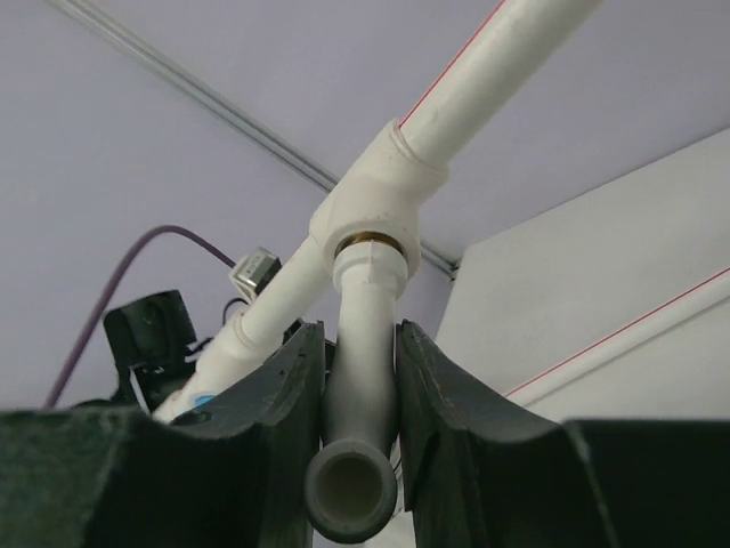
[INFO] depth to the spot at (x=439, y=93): 16 centimetres.
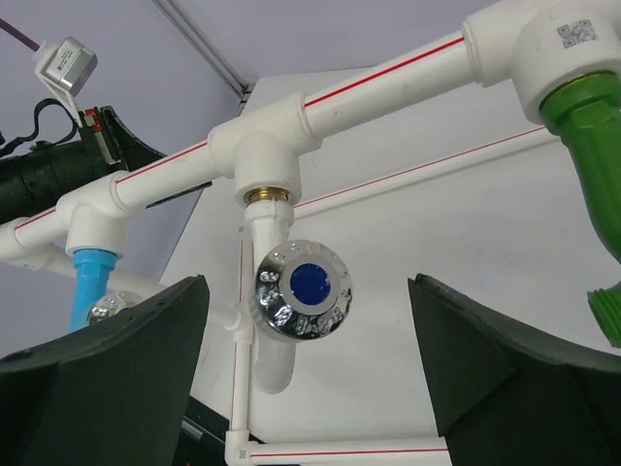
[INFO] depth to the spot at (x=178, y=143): 89 centimetres.
